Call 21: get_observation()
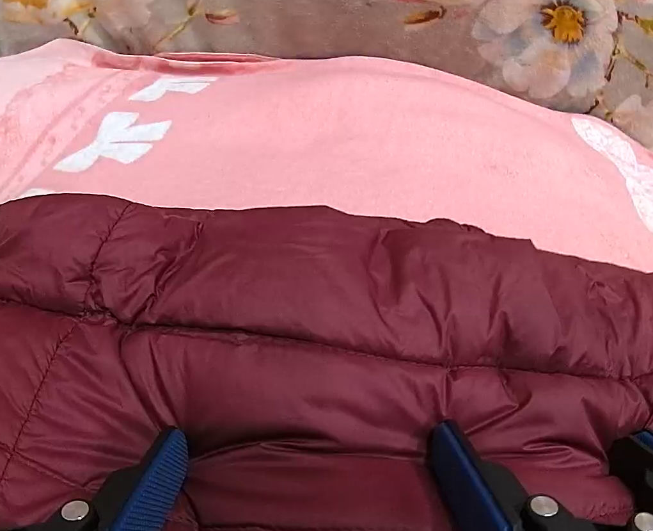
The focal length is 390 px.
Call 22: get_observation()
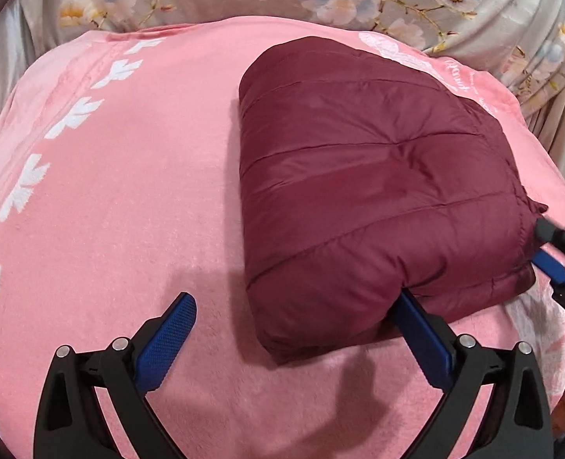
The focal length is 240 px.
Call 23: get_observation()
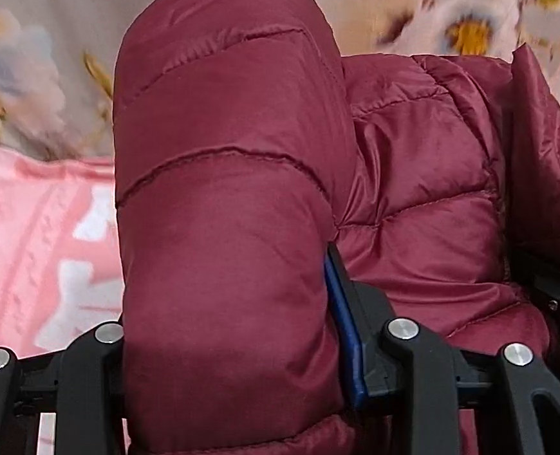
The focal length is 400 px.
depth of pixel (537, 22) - 412 mm.
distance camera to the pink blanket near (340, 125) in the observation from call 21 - 355 mm.
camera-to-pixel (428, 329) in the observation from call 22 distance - 72 mm.
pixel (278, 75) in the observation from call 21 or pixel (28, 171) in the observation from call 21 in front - Pixel (28, 171) in the observation from call 21.
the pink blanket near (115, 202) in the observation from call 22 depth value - 161 mm.
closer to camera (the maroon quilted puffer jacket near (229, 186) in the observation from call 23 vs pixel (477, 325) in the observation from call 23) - The maroon quilted puffer jacket near (229, 186) in the observation from call 23.
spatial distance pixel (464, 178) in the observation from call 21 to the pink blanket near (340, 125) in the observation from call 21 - 124 mm.
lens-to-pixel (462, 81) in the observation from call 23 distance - 159 mm.
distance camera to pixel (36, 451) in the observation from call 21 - 86 mm.
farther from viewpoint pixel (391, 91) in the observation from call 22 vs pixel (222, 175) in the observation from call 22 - Pixel (222, 175) in the observation from call 22.
